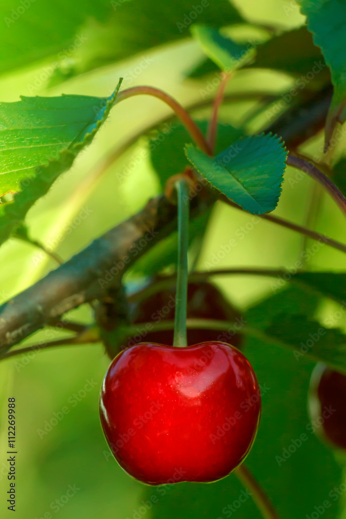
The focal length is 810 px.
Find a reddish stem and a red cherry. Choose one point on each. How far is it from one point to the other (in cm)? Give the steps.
Reddish stem: at (175, 108), depth ≈ 14.0 cm
Red cherry: at (179, 410), depth ≈ 12.0 cm
Offset across the image ≈ 4.9 cm
Depth offset = 14.0 - 12.0 = 2.0 cm
Straight-line distance = sqrt(offset across the image^2 + depth offset^2) = sqrt(4.9^2 + 2.0^2) = 5.3 cm
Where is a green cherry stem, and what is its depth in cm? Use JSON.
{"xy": [181, 263], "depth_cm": 12.5}
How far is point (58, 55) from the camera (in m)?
0.170
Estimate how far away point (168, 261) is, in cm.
18.8
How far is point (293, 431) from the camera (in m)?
0.199
